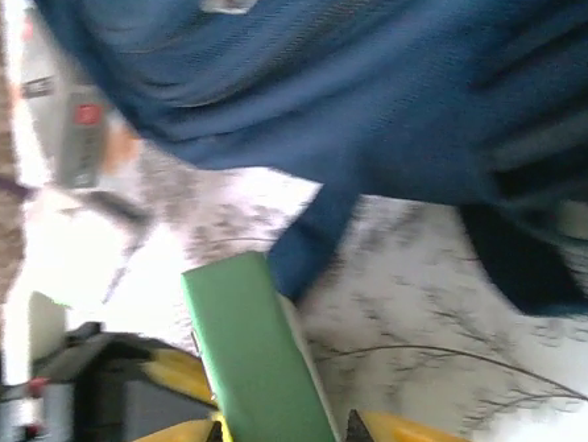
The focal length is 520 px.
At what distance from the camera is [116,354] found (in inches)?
8.37

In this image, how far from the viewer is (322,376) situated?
0.698 feet

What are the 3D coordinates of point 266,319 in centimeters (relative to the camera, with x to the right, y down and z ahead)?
(-0.5, 1.8, 9.3)

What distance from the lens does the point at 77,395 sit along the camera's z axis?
0.176 metres

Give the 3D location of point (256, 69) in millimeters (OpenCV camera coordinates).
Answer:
(-10, -38, 131)

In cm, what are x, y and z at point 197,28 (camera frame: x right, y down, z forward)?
(-2.5, -5.0, 13.5)

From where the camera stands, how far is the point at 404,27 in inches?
3.80

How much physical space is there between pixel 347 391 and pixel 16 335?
128 millimetres

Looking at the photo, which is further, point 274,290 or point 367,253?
point 367,253

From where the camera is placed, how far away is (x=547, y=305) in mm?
126

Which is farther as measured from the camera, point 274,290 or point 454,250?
point 454,250

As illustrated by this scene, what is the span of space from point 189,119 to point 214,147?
13 mm

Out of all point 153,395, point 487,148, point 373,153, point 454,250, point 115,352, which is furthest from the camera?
point 115,352

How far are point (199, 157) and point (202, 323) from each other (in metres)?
0.092

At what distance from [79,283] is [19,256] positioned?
25.16 inches

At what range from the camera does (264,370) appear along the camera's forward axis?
0.091 m

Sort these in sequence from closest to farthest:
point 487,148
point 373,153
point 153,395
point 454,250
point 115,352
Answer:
point 487,148, point 373,153, point 454,250, point 153,395, point 115,352

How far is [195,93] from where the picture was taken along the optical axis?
0.155 metres

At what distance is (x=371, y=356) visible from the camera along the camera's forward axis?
190 mm

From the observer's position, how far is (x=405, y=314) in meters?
0.177

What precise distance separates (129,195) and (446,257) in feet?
0.879

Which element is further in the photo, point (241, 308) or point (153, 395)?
point (153, 395)

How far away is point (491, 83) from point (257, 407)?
2.76 inches
